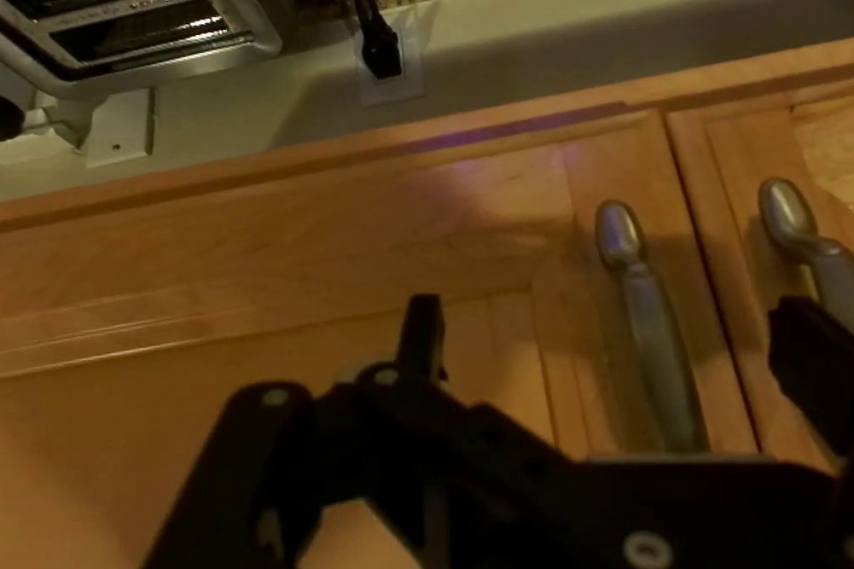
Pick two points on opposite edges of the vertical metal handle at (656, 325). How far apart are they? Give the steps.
Actual size ≈ 1.3 cm
Edges: (632, 333), (675, 319)
Size in pixels = √((675 - 632)² + (333 - 319)²) = 45 px
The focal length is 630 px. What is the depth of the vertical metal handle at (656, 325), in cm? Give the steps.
Distance = focal length · actual size / size in pixels = 630 · 1.3 / 45 = 18.2 cm
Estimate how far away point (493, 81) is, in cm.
63.7
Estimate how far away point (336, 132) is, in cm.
64.1
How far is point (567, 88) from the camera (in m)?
0.62
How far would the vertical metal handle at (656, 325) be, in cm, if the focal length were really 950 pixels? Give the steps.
Distance = focal length · actual size / size in pixels = 950 · 1.3 / 45 = 27.4 cm
